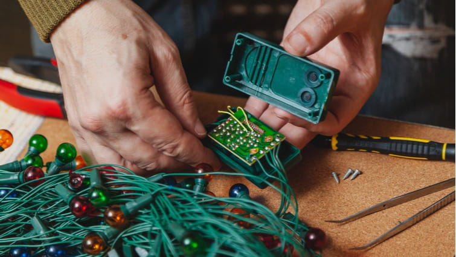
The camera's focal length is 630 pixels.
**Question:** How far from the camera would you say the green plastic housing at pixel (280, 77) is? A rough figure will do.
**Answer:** 44 cm.

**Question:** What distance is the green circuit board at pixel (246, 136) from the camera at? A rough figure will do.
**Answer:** That's 45 cm.

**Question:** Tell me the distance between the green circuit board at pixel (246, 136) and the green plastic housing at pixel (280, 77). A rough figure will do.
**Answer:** Close to 5 cm.

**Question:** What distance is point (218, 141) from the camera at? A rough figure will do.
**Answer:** The camera is 45 cm from point (218, 141).

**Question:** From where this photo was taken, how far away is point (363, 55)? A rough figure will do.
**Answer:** 50 cm from the camera.

